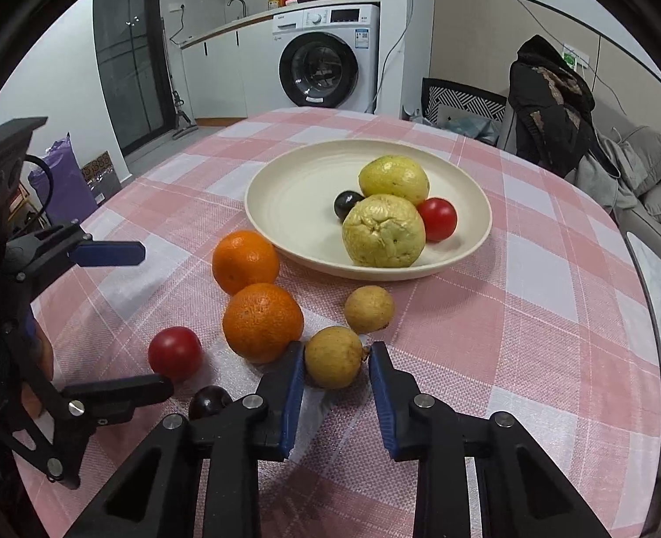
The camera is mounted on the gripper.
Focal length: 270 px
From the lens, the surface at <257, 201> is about 19.9 centimetres away.
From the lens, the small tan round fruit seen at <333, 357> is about 10.3 centimetres away.
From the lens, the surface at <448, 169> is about 22.7 centimetres away.
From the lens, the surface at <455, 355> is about 12.7 centimetres away.
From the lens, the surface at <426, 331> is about 13.9 centimetres away.
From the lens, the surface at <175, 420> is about 6.1 centimetres away.
